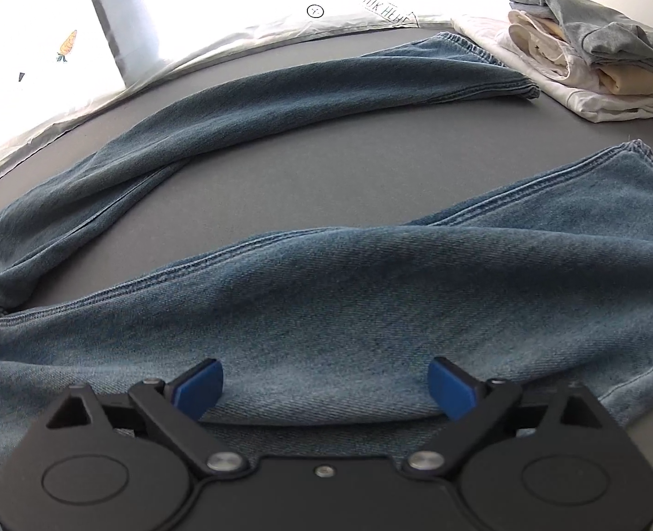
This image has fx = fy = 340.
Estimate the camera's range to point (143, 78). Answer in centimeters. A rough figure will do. 46 centimeters.
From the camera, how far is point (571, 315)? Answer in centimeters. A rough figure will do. 15 centimeters.
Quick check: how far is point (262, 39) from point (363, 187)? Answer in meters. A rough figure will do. 0.42 meters.
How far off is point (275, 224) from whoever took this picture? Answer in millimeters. 232 millimeters.
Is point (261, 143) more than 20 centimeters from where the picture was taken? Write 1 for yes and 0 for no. 1
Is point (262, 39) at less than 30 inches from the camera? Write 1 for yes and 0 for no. 1
